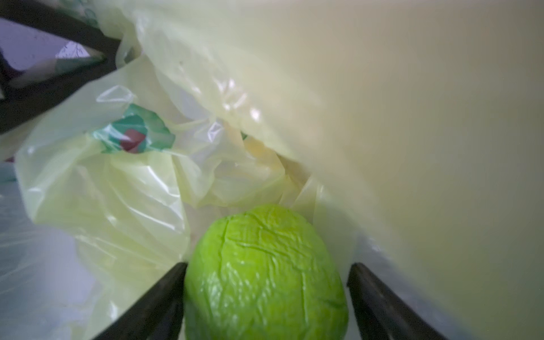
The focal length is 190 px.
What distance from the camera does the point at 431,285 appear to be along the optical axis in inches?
4.55

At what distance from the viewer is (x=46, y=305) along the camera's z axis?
19.1cm

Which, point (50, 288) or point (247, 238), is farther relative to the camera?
point (50, 288)

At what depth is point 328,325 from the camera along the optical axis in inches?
2.77

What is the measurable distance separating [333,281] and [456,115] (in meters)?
0.15

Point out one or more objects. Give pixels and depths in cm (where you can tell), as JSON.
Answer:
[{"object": "yellow-green plastic bag", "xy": [118, 206]}, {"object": "green apple", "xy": [264, 288], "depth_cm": 7.0}]

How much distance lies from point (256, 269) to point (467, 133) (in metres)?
0.17

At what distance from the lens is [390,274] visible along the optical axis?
122 millimetres

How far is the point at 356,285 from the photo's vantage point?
0.289ft

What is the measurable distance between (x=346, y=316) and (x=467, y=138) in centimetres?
14.3

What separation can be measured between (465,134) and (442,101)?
1.09 inches

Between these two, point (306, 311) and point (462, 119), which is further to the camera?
point (462, 119)

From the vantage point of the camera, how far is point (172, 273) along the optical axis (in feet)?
0.27

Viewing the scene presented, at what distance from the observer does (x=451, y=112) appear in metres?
0.14

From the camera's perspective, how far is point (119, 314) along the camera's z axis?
14.4cm

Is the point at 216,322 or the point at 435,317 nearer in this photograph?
the point at 216,322

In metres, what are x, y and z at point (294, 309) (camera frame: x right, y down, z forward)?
(0.009, 0.048, 0.069)

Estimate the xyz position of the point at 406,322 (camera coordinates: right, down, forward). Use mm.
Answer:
(44, 46, 60)
